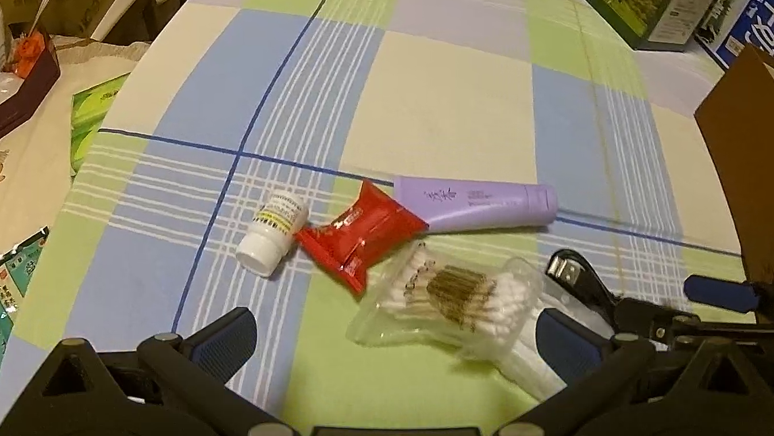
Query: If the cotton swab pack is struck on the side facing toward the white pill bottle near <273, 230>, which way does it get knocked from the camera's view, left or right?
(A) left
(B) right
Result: (B)
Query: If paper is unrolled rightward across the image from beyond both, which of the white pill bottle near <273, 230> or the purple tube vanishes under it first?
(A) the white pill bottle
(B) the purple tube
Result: (A)
